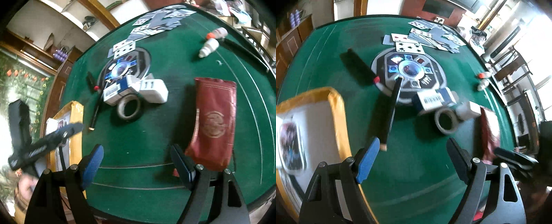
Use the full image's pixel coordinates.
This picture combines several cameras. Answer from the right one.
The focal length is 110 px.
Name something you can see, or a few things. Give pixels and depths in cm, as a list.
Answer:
- yellow-rimmed tray (337, 110): 13.1 cm
- long black stick (391, 114): 17.9 cm

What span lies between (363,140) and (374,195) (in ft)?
0.331

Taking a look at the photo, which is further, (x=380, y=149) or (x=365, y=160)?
(x=380, y=149)

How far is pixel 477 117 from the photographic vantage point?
0.831 ft

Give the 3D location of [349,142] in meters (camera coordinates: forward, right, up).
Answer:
(0.151, -0.107, -0.052)

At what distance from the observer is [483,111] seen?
0.817ft

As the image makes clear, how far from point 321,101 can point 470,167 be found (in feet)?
0.782

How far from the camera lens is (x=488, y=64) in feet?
3.679

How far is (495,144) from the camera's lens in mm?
210

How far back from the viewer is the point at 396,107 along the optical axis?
0.198 meters

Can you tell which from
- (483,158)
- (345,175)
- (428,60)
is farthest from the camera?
(428,60)

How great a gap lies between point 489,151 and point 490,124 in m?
0.077

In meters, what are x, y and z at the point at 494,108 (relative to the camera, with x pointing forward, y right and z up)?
(0.298, 0.294, 0.010)

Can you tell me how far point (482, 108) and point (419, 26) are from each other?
0.422 metres

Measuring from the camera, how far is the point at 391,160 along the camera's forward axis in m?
0.162

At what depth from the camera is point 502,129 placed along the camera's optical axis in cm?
27.8

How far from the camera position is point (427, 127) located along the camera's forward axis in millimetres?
201

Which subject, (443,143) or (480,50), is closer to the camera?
(443,143)
